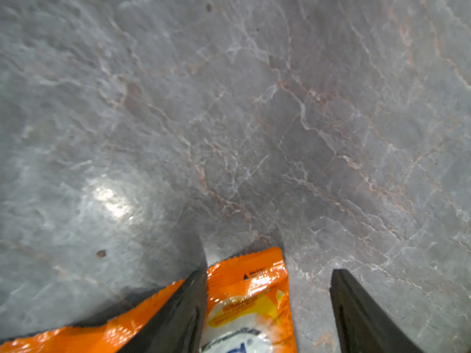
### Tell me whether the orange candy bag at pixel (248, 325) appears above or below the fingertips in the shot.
below

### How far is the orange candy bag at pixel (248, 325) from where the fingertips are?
20 mm

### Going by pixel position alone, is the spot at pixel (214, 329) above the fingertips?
no

